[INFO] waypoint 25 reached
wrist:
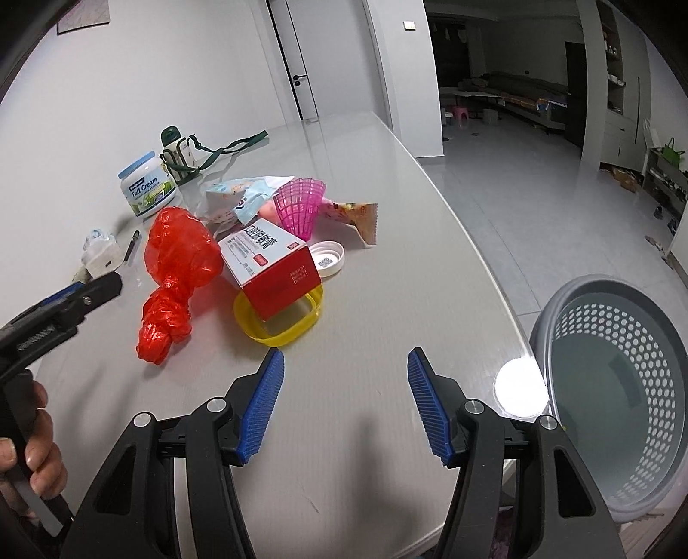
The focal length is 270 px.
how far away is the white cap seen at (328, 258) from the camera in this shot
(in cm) 24.9
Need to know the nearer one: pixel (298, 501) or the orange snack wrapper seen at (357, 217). pixel (298, 501)
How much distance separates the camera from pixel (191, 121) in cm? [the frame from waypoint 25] 100.8
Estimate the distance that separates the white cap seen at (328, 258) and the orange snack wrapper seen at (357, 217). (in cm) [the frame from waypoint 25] 4.7
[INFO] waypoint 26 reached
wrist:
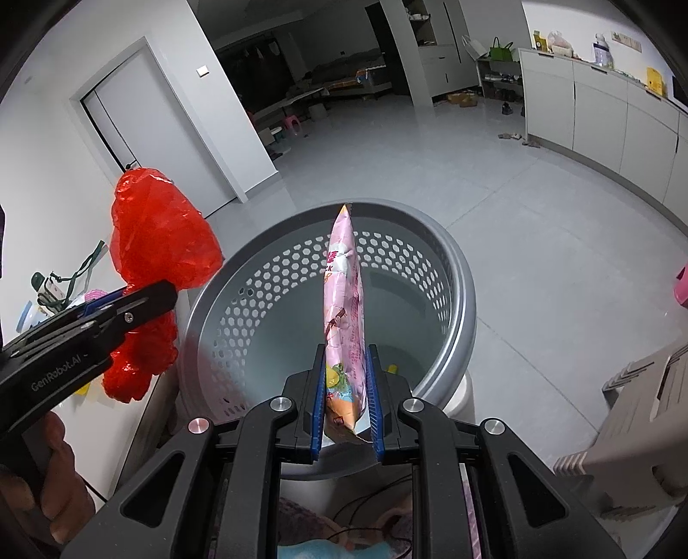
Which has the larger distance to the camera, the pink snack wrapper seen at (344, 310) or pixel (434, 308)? pixel (434, 308)
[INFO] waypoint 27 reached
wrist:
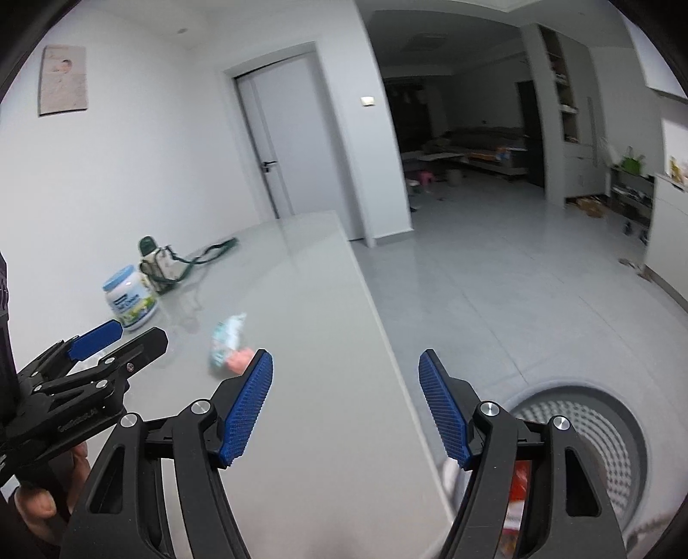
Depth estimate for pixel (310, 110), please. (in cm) 197.2
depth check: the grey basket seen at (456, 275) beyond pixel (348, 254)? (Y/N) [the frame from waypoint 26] Y
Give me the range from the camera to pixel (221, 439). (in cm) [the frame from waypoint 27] 6.5
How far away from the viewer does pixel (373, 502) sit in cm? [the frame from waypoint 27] 18.3
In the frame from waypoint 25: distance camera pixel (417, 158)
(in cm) 210.3
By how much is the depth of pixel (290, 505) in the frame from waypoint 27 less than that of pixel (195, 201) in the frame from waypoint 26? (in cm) 203.9
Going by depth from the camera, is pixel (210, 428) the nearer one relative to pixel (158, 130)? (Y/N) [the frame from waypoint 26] Y
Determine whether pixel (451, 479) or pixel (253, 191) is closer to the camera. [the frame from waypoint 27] pixel (451, 479)
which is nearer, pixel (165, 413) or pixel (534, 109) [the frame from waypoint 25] pixel (165, 413)
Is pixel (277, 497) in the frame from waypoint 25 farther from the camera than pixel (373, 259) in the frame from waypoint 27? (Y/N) N
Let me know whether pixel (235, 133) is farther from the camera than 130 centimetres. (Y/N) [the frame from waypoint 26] Y
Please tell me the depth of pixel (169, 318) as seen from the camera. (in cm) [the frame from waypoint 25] 19.4
